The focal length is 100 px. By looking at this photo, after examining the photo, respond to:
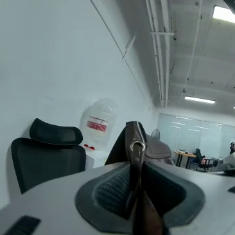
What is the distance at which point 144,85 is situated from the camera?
246.3 centimetres

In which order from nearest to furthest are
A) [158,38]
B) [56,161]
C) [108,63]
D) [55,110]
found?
[56,161], [55,110], [108,63], [158,38]

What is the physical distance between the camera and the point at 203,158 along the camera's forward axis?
280.3 centimetres

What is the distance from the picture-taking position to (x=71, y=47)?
0.65m

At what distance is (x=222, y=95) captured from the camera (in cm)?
268.0

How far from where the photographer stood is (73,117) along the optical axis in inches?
33.42

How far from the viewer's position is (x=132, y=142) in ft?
0.35

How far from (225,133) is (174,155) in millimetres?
2751

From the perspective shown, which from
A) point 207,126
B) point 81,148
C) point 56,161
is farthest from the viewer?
point 207,126

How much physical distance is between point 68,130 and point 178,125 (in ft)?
14.80

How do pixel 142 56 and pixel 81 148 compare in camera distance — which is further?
pixel 142 56

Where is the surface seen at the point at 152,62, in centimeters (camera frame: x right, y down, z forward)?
(106.8, -179.0, 266.6)

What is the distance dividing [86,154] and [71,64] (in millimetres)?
738

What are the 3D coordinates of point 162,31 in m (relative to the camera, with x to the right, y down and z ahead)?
(0.691, -1.471, 1.164)

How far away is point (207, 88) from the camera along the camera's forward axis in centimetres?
280.4

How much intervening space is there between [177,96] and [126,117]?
3804 mm

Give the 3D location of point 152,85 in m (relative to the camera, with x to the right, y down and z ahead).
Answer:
(1.255, -1.195, 3.248)

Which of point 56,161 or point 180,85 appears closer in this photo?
point 56,161

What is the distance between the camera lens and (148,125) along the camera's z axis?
3676mm

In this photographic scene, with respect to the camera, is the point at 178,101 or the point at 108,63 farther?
the point at 178,101

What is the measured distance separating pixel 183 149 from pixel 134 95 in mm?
3514

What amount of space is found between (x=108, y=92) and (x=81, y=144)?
0.69m

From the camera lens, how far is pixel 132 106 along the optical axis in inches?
77.52
